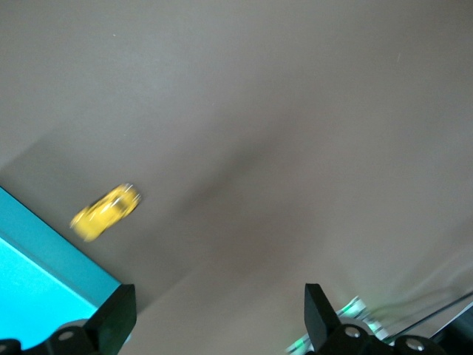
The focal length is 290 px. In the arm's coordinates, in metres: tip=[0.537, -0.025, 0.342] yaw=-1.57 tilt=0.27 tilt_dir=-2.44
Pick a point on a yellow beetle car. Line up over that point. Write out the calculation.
Yellow beetle car: pixel (112, 207)
Where the gripper would land: (197, 160)
Gap right in the picture: about -0.142 m
Gap up in the picture: about -0.065 m
Picture right, in the arm's axes = (cos(yaw), sin(yaw)) = (cos(-1.57), sin(-1.57)) = (0.001, -1.000)
Picture up, in the arm's axes = (-sin(yaw), cos(yaw)) = (1.000, 0.001)
Move = gap right * picture right + gap up * picture up = -0.142 * (0.001, -1.000) + (-0.065) * (1.000, 0.001) = (-0.065, 0.142) m
New position = tip + move = (0.537, -0.025) + (-0.065, 0.142) = (0.472, 0.117) m
Length of the move = sqrt((-0.065)^2 + 0.142^2) = 0.156 m
Lined up already (within 0.02 m)? 0.156 >= 0.02, so no
